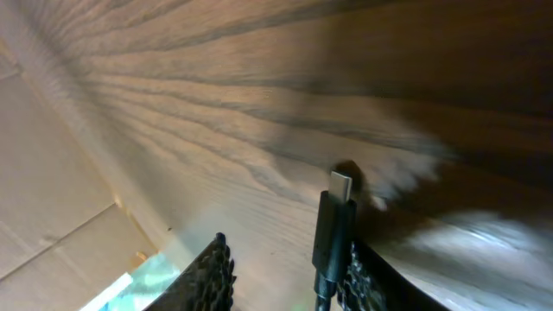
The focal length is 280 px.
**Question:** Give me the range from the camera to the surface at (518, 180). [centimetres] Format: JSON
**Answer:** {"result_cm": 5}

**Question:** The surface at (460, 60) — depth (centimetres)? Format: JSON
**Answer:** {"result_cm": 4}

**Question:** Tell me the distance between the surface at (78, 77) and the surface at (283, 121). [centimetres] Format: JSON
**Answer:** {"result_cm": 26}

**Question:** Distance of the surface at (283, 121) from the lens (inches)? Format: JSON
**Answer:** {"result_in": 3}

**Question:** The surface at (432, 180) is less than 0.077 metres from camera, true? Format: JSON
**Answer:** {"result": true}

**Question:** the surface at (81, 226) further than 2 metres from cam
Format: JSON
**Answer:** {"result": false}

